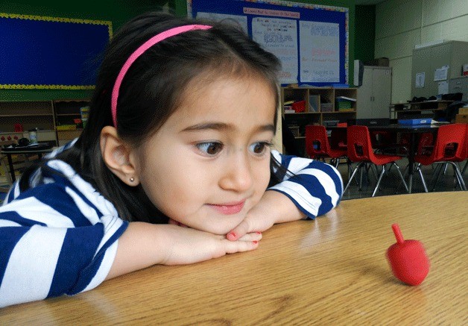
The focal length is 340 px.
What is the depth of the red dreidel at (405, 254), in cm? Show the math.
Edges: (397, 224), (397, 279)
Actual span ≈ 5.7 cm
Span in pixels = 279 - 224 = 55 px
Depth = focal length × actual span / span in pixels = 340 × 5.7 / 55 = 35.2 cm
